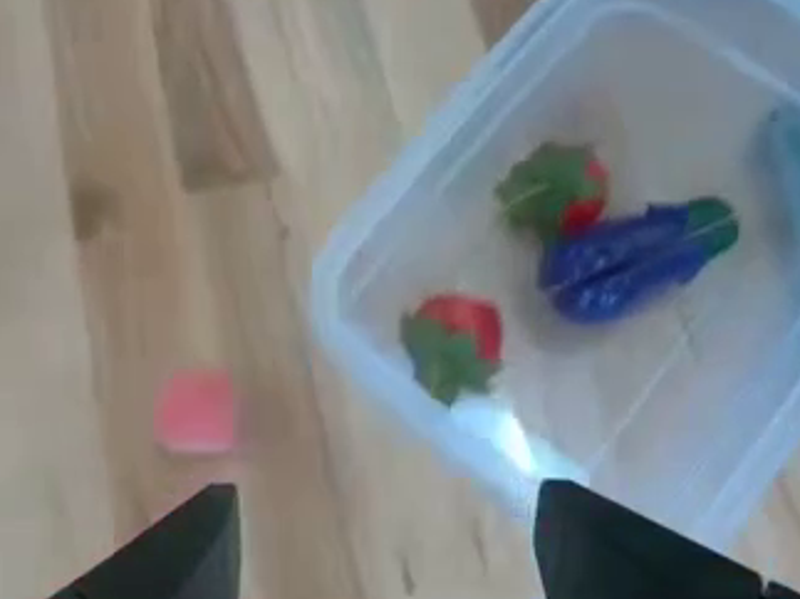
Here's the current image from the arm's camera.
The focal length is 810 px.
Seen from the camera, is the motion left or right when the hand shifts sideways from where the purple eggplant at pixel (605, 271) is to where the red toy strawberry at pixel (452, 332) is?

left

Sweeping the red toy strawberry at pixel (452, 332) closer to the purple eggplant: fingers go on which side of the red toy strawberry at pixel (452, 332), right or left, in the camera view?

left

